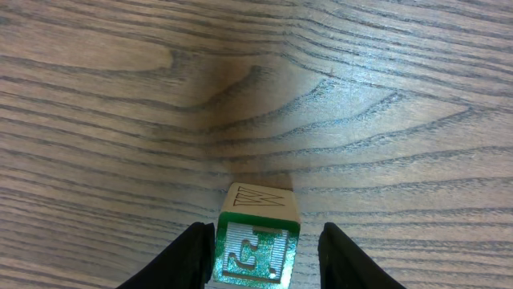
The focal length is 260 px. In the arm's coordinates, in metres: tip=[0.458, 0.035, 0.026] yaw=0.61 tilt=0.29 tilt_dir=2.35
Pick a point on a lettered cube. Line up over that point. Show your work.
Lettered cube: at (259, 217)
Going straight down, the gripper lands at: (254, 237)
Gap right in the image ≈ 0.001 m
Gap up in the image ≈ 0.007 m
Image right, in the arm's axes = (cos(yaw), sin(yaw)) = (cos(0.61), sin(0.61)) = (0.820, 0.573)
Image up, in the arm's axes = (-sin(yaw), cos(yaw)) = (-0.573, 0.820)
Move = gap right × image right + gap up × image up = 0.001 × (0.820, 0.573) + 0.007 × (-0.573, 0.820) = (-0.003, 0.006) m
New position = tip + move = (0.458, 0.035) + (-0.003, 0.006) = (0.455, 0.041) m
Length of the move = √((-0.003)² + 0.006²) = 0.007 m
Lined up before the move (within 0.02 m)? 0.007 < 0.02, so yes
